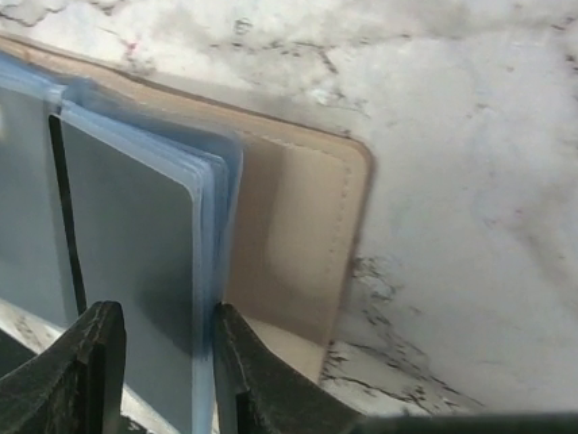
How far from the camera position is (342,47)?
0.390 feet

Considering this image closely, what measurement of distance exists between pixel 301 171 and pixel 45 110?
7.3 centimetres

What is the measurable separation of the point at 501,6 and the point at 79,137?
10.1 cm

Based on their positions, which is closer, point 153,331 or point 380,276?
point 380,276

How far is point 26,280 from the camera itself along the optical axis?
7.56 inches

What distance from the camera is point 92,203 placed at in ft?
0.512

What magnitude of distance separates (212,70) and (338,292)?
6.1 cm

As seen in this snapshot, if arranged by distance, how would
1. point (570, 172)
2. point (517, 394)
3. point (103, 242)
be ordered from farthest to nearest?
point (103, 242) → point (517, 394) → point (570, 172)

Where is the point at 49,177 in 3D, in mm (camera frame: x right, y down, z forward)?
(-70, -12, 163)

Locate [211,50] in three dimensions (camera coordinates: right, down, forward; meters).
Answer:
(-0.018, -0.038, 0.133)

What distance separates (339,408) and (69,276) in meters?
0.123

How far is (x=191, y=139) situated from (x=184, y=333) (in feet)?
0.168

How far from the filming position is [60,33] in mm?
152

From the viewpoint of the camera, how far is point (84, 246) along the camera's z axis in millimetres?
167

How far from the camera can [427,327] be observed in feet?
0.453

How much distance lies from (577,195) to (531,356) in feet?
0.121

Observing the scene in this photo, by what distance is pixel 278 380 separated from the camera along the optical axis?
9.1cm

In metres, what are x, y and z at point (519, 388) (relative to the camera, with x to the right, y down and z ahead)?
(0.048, 0.037, 0.134)

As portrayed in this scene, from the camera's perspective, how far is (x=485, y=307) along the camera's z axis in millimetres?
129

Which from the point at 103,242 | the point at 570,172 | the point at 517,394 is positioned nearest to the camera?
the point at 570,172

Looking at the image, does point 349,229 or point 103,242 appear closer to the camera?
point 349,229

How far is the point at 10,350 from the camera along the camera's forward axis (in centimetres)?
25.5

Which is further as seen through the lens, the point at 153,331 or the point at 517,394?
the point at 153,331
